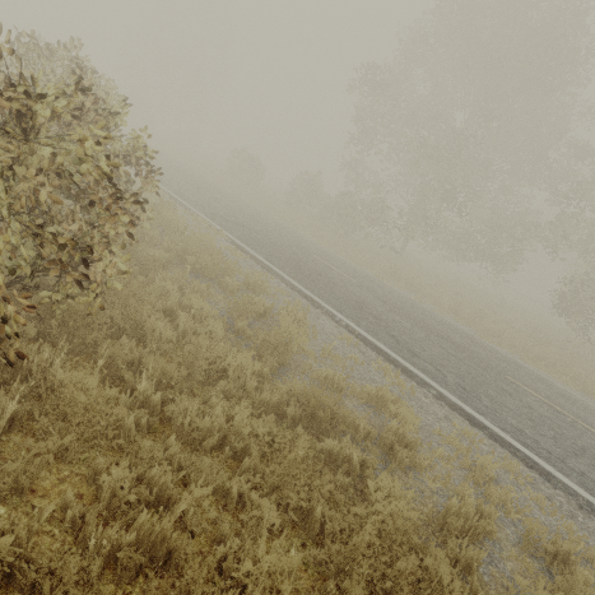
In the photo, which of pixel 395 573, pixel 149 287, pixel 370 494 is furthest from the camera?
pixel 149 287

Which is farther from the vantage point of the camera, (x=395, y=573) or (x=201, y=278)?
(x=201, y=278)

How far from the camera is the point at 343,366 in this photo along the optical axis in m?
7.42

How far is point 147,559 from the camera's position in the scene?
10.0ft

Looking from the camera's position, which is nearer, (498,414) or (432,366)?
(498,414)

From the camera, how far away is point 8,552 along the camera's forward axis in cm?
244

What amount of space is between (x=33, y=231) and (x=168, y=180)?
15.3 m

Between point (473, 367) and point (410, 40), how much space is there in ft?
81.7

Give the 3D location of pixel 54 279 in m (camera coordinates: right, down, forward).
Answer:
(-3.82, -0.29, 6.12)

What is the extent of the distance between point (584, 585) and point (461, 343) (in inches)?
310

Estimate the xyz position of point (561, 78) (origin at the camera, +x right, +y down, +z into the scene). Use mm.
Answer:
(13410, -11284, 21246)

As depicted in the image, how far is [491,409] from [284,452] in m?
5.73

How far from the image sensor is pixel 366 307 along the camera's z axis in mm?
11392

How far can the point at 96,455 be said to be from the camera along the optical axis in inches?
145

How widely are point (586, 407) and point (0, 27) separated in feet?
47.3

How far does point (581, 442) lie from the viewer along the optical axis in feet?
28.3

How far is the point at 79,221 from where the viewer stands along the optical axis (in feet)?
14.6

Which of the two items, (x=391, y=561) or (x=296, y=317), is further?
(x=296, y=317)

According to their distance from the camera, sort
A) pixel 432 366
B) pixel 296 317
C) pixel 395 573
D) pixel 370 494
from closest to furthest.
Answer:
pixel 395 573, pixel 370 494, pixel 296 317, pixel 432 366

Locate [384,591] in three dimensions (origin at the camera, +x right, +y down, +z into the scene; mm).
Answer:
(709, 2452, 3651)

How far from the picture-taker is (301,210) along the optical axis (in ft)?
101

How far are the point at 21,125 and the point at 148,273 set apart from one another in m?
4.26

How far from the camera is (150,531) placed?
2.99 m
